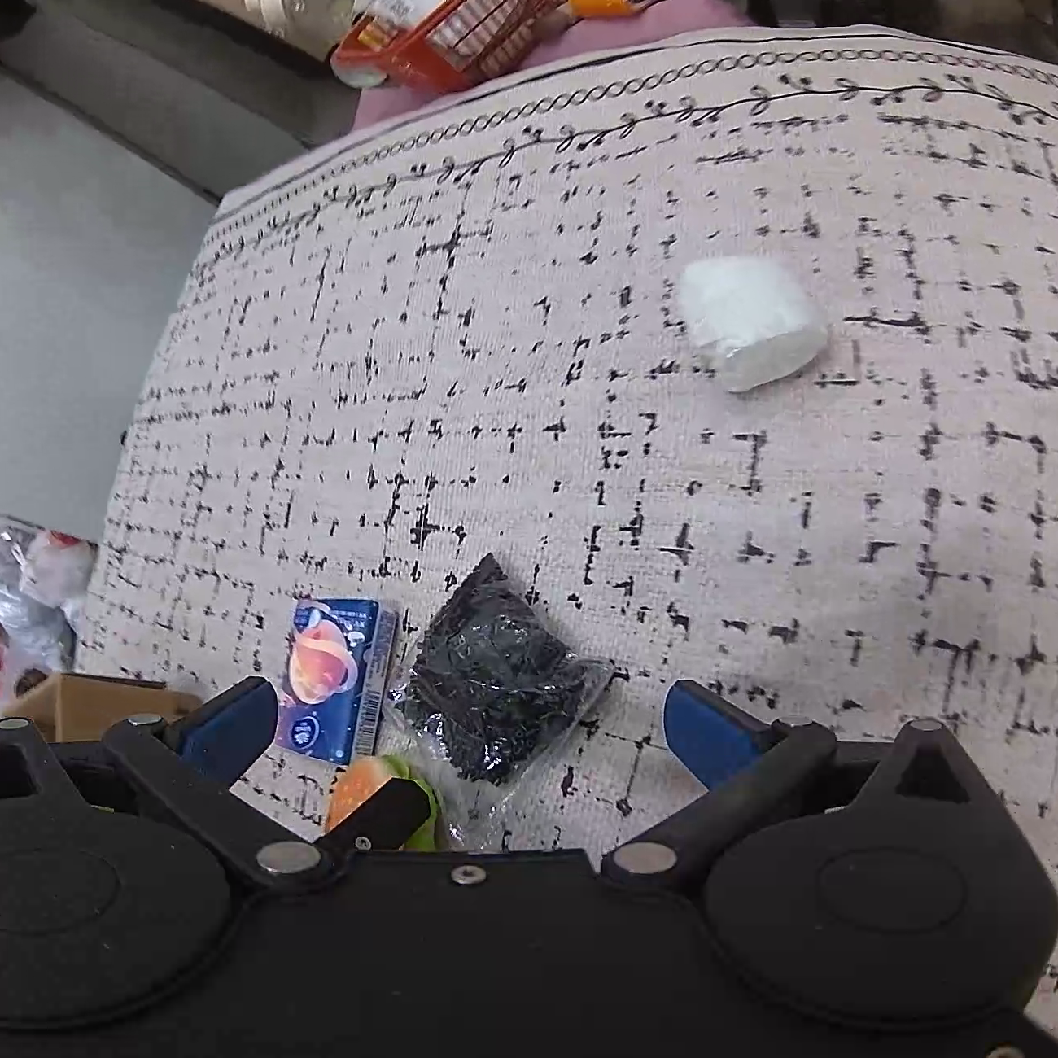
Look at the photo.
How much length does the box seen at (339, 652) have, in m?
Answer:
Maybe 0.069 meters.
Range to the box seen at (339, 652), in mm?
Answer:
It's roughly 247 millimeters from the lens.
